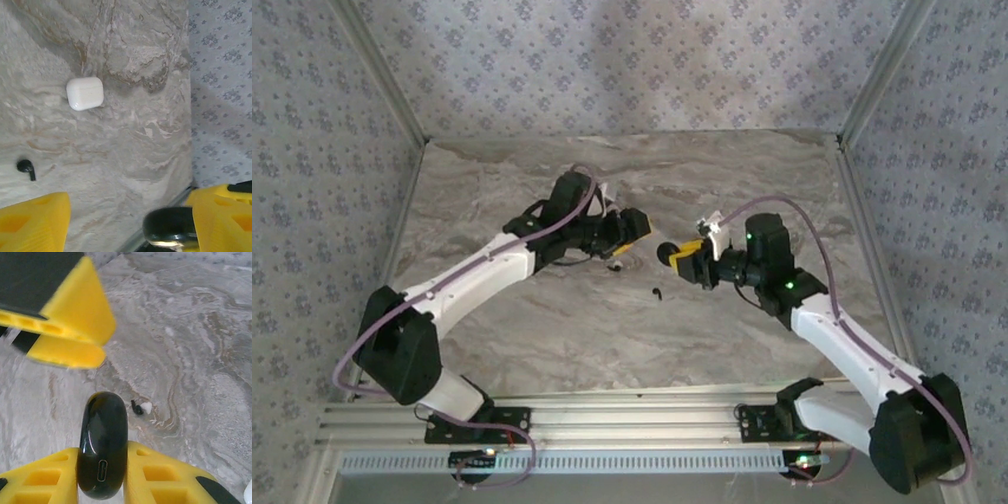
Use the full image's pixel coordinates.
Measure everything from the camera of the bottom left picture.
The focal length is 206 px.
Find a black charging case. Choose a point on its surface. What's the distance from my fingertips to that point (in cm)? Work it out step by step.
Where the fingertips would meet: at (101, 455), depth ≈ 9.3 cm
Black charging case: at (102, 436), depth ≈ 7.8 cm
Ahead = object depth - fingertip depth = 7.8 - 9.3 = -1.5 cm
Right of the fingertips ≈ 0.0 cm
Down from the fingertips ≈ -1.3 cm
Straight-line distance = √(ahead² + right² + down²) = √((-1.5)² + 0.0² + (-1.3)²) = 2.0 cm
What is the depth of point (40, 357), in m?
0.16
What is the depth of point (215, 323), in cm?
38.7
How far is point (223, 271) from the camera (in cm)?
48.0
